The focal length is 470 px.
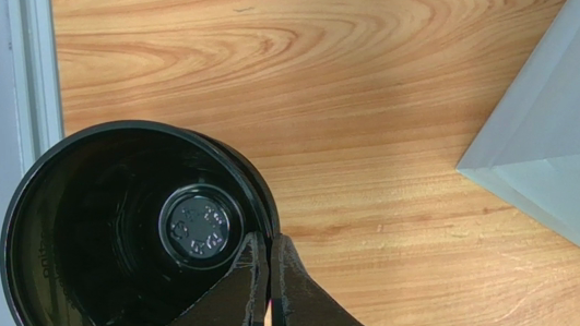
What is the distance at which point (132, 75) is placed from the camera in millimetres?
307

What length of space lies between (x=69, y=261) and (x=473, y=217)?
23.1 centimetres

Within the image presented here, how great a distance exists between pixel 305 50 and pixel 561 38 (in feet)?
0.462

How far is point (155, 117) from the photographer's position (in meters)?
0.305

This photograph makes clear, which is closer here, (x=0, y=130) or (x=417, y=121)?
(x=417, y=121)

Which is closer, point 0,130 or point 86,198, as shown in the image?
point 86,198

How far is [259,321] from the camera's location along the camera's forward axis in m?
0.083

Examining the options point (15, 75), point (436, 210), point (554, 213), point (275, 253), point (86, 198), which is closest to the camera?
point (275, 253)

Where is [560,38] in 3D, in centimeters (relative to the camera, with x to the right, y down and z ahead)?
(14.1, -6.5, 25.3)

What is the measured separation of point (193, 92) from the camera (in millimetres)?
305

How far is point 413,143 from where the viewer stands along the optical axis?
296 millimetres

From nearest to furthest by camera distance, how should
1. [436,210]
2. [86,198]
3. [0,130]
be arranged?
1. [86,198]
2. [436,210]
3. [0,130]

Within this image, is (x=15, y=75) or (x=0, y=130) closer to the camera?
(x=0, y=130)

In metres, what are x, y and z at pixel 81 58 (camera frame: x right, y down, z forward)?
(-0.138, -0.069, 0.310)

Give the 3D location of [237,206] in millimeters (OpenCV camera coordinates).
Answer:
(-22, 18, 197)

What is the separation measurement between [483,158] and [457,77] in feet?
0.209

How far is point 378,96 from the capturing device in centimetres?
29.9

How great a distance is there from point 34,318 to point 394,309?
0.213 m

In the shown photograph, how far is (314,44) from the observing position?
0.992 ft

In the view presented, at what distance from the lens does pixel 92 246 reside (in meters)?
0.172

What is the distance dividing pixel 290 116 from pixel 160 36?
0.327 feet

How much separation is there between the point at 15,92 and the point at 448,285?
1.127 feet

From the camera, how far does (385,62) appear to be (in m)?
0.300
